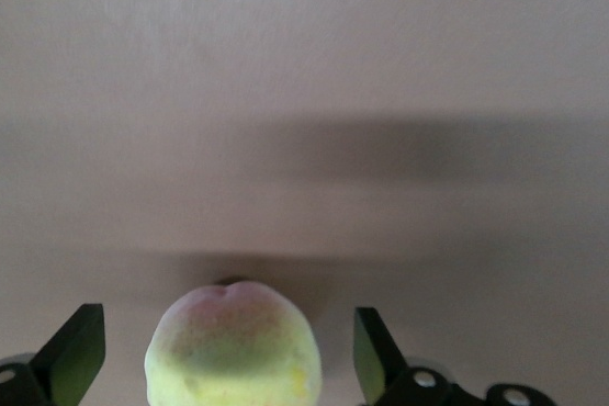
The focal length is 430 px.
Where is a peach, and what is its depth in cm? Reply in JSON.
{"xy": [232, 357], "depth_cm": 16.6}
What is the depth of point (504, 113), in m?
0.191
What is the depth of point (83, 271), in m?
0.233
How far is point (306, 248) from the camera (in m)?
0.217
